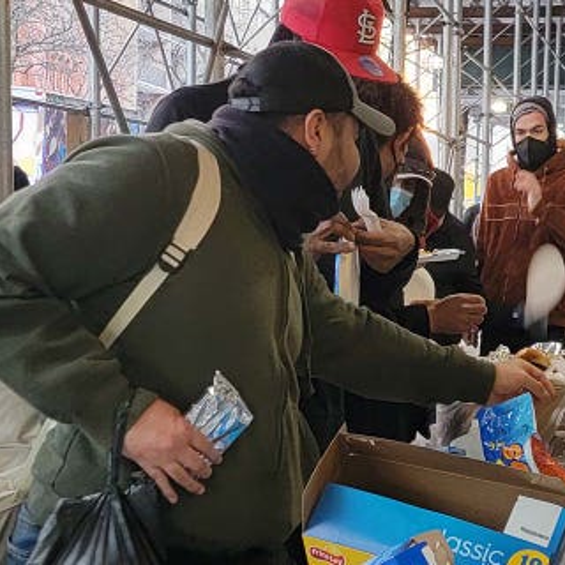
Prompt: I'd like to know the width of the snack wrapper near (221, 414). Tell me briefly.
Response: About 0.3 feet across.

Prompt: Find the depth of the snack wrapper near (221, 414). Answer in a sentence.
Response: It's about 5.9 feet away.

